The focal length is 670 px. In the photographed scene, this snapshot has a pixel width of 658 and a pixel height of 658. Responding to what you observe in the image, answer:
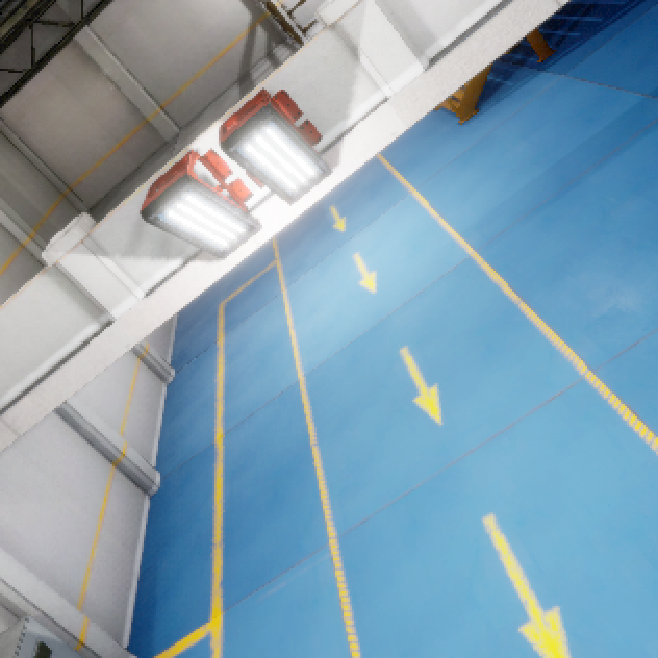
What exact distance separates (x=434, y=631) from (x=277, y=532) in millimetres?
3209

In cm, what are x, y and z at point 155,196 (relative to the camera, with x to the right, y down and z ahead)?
(-168, -128, 612)

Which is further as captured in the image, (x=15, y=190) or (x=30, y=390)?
(x=15, y=190)

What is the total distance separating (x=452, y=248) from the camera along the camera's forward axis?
12820 millimetres

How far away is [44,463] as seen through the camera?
11.2 m

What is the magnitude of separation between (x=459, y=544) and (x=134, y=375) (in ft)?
31.9

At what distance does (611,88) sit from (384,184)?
5.68 m

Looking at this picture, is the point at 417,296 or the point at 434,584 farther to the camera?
the point at 417,296

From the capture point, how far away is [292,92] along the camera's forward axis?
6.87 meters

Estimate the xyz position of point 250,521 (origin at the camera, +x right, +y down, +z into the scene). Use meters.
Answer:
(-1.30, 2.92, 10.91)

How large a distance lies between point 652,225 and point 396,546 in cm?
559

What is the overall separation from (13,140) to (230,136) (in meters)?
14.4

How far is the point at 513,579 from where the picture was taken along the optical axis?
7.57m

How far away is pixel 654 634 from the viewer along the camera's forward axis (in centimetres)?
647

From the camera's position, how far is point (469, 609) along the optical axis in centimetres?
764

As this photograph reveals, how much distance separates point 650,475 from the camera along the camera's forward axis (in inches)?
293

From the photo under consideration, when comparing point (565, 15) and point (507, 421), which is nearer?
point (507, 421)

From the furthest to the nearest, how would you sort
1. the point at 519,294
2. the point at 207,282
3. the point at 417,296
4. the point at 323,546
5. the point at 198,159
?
the point at 417,296, the point at 519,294, the point at 323,546, the point at 207,282, the point at 198,159

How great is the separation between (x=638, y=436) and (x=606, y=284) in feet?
8.46

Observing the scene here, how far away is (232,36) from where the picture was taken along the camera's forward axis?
17.1 m

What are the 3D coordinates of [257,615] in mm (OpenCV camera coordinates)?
(-1036, 3697, 9427)

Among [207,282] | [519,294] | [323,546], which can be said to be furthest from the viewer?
[519,294]

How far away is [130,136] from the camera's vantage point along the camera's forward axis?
17.9 metres
